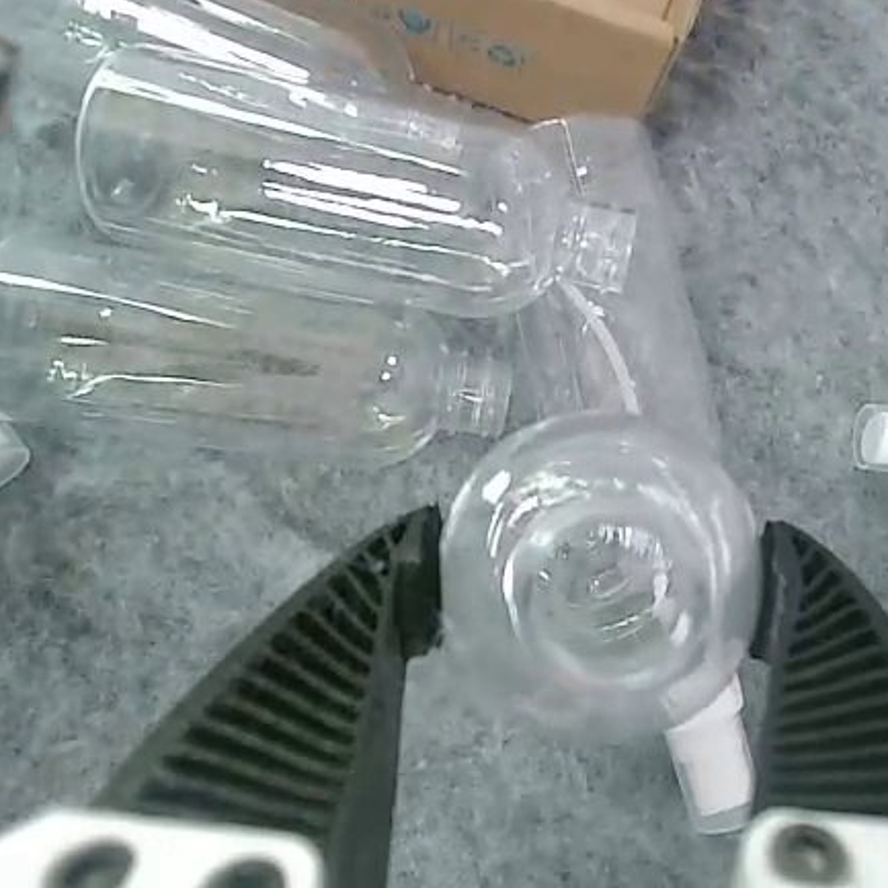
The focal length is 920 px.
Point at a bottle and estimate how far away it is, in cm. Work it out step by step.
Position in the image: (91, 333)
Endpoints: (226, 450), (248, 287)
Size in pixels = √((248 - 226)² + (450 - 287)²) = 164 px
Actual size ≈ 4.2 cm
Distance from the camera = focal length · actual size / size in pixels = 920 · 4.2 / 164 = 23.6 cm
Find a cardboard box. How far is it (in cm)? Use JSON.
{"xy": [538, 11], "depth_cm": 21.5}
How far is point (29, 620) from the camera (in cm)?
20.9
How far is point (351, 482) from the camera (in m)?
0.228
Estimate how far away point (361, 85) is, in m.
0.239
